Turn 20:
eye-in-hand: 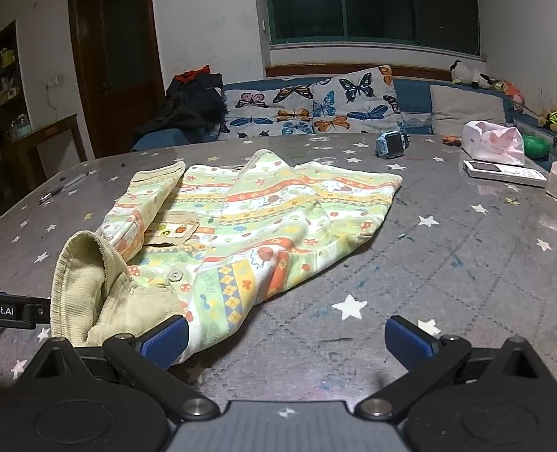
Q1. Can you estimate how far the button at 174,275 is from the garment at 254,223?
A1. 0.1 m

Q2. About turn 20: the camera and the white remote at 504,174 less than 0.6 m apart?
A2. yep

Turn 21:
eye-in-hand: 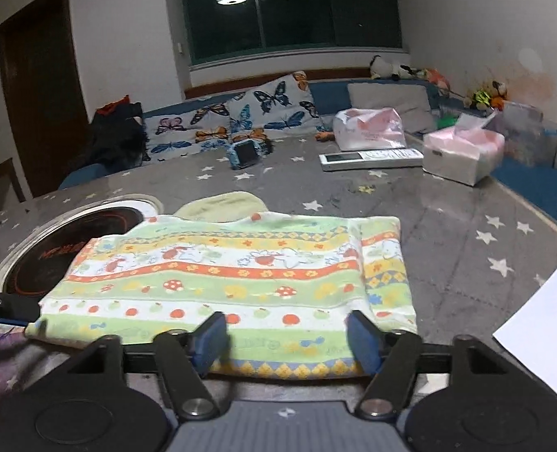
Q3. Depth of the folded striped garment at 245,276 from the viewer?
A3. 0.2 m

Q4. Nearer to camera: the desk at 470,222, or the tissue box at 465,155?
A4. the desk

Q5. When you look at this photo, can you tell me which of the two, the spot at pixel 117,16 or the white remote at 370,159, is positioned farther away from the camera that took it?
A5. the spot at pixel 117,16

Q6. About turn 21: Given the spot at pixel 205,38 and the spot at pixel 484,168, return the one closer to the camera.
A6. the spot at pixel 484,168

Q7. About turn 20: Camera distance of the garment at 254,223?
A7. 0.3 m

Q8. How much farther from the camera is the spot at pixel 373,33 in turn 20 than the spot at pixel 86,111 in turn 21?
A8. 0.4 m

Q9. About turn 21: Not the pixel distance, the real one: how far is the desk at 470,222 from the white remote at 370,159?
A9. 0.2 m

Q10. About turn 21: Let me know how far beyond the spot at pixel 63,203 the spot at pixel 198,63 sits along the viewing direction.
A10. 1.9 m

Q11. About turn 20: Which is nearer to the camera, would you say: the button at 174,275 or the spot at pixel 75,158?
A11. the button at 174,275

